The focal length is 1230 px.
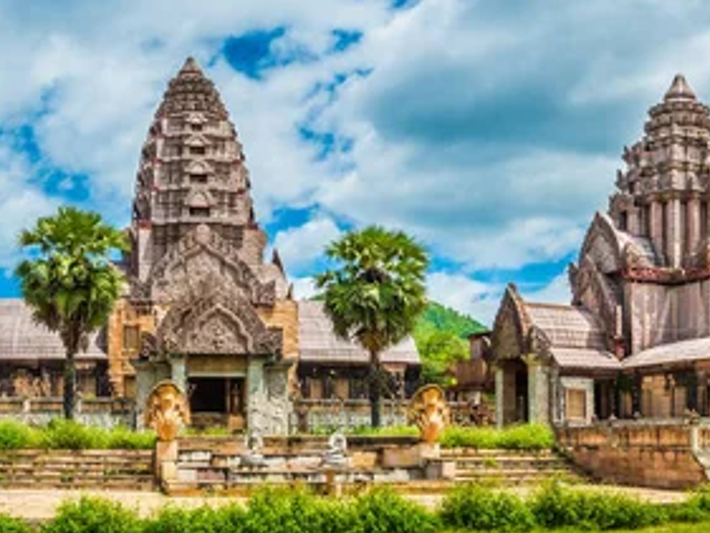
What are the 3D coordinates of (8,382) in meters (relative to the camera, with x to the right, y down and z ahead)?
(-16.05, 5.41, 56.07)

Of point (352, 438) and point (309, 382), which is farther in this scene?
point (309, 382)

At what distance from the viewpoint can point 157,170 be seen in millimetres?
65035

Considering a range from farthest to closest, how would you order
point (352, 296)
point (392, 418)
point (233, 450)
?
point (392, 418)
point (352, 296)
point (233, 450)

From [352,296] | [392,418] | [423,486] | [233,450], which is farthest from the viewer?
[392,418]

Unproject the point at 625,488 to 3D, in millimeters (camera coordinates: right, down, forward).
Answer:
(6892, 5718, 32628)

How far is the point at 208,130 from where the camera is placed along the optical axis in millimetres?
66455

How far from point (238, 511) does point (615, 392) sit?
3442 centimetres

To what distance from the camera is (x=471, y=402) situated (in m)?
56.0

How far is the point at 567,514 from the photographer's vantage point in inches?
884

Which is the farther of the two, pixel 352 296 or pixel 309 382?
pixel 309 382

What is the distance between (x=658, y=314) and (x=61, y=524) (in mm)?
38694

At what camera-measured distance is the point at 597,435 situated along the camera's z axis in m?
36.0

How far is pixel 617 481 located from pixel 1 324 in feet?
109

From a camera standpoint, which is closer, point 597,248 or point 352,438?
point 352,438

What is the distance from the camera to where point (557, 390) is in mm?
50401

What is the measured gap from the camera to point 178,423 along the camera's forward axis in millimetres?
30477

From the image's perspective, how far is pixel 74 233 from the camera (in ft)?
135

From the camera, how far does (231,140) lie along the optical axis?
6696 centimetres

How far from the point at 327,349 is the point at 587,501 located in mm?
36742

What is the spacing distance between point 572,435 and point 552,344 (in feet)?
47.0

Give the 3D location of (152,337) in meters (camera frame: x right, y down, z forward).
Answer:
(-7.53, 2.64, 45.56)

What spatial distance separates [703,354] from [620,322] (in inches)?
245
